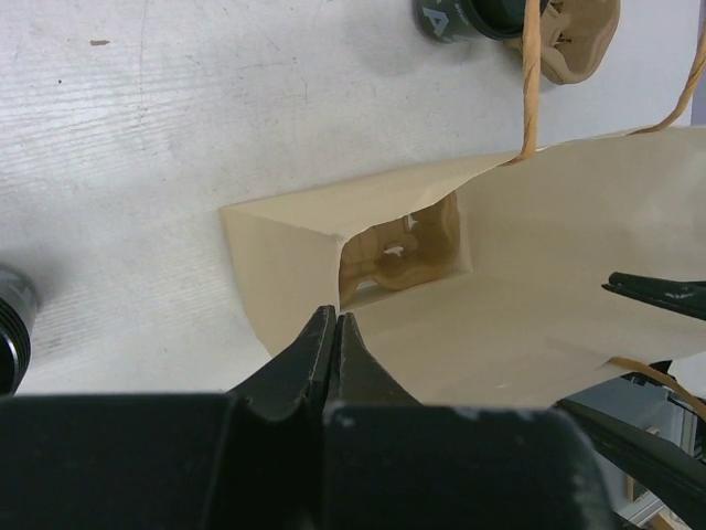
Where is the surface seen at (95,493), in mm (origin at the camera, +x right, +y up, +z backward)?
(-17, -15, -29)

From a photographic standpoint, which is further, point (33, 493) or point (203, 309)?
point (203, 309)

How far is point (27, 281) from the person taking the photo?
32.4cm

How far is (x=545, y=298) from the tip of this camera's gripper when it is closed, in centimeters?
23.4

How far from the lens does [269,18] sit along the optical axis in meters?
0.353

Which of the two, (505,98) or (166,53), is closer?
(166,53)

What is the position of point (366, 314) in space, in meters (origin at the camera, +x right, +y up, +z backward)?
(0.014, -0.040, -0.392)

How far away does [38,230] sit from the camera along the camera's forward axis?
32.2cm

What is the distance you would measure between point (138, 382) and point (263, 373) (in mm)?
345

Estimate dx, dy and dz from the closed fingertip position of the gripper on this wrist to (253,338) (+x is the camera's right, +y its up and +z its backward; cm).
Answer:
(-8.8, -4.8, -26.6)

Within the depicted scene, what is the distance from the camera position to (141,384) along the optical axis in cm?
38.2

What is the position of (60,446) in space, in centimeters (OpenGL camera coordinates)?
(-2.1, -1.3, -3.1)

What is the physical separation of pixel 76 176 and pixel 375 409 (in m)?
0.367

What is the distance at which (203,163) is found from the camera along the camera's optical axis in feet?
1.179

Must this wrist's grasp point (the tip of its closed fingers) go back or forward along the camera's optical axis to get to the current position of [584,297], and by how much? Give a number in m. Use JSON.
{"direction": "forward", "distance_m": 0.153}

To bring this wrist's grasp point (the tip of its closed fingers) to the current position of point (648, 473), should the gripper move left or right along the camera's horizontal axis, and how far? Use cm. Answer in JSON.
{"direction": "right", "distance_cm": 11.2}

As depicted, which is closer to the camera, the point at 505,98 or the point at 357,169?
the point at 357,169

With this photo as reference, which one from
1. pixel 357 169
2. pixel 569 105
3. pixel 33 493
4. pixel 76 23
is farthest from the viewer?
pixel 569 105

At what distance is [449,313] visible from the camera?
0.352 m

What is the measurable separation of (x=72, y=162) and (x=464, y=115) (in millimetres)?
364

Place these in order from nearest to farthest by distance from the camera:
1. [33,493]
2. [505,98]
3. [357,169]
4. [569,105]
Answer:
[33,493] < [357,169] < [505,98] < [569,105]

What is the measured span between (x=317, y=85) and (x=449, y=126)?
0.490 feet

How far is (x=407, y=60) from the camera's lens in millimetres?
413

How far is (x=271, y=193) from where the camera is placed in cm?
38.9

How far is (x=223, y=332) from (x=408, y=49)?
319mm

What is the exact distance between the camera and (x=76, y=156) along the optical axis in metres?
0.321

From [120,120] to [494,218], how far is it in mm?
314
